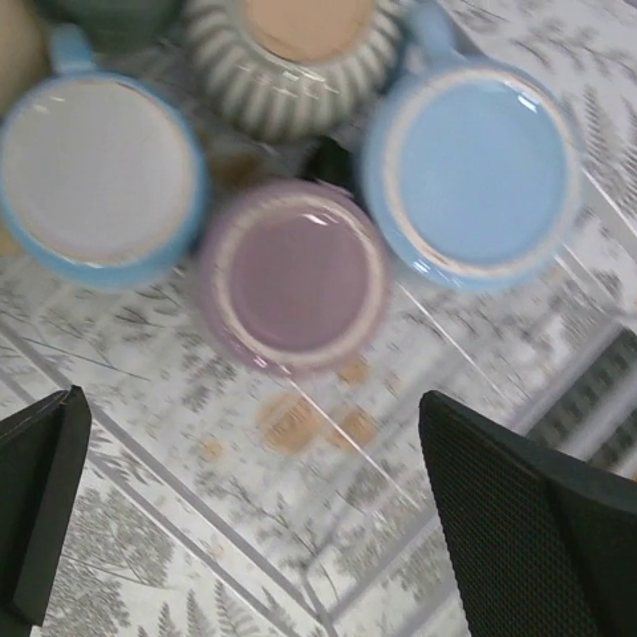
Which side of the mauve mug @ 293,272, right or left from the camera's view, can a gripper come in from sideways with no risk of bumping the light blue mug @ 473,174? left
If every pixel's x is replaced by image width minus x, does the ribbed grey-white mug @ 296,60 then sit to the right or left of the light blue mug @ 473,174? right
